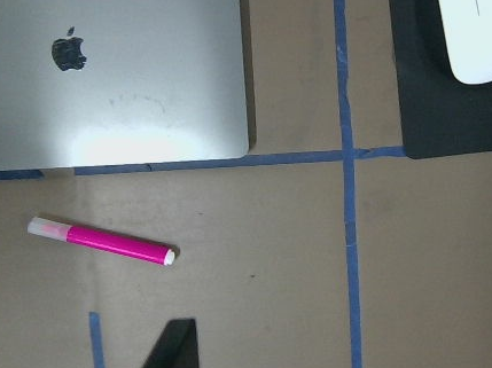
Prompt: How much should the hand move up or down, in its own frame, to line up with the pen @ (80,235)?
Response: 0.070 metres down

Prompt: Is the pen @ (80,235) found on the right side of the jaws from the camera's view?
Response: nope

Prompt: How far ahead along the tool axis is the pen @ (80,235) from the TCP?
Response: 0.321 metres

